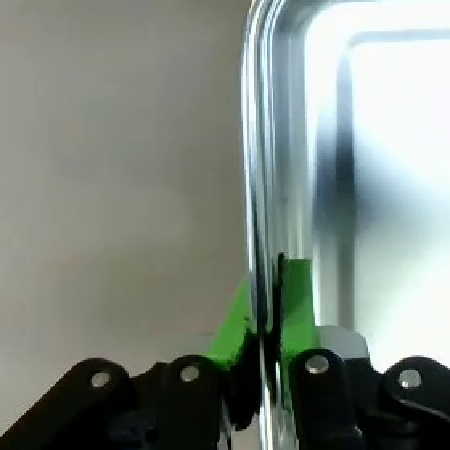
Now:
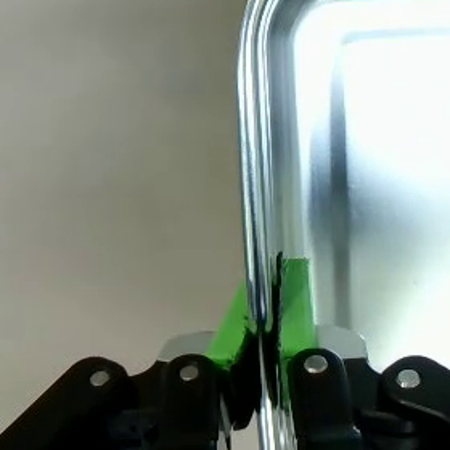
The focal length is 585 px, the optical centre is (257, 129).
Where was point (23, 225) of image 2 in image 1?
out of view
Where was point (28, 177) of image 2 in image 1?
out of view
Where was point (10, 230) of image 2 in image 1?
out of view
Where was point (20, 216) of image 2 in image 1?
out of view
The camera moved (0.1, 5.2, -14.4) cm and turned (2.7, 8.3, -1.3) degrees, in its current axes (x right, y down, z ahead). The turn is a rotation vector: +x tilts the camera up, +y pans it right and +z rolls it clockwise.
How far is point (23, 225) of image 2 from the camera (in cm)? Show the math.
Match in image 1: out of view, so can't triangulate
Depth by eye ≈ 32.2 cm
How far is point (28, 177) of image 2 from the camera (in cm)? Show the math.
Match in image 1: out of view, so can't triangulate
Depth by eye ≈ 31.9 cm
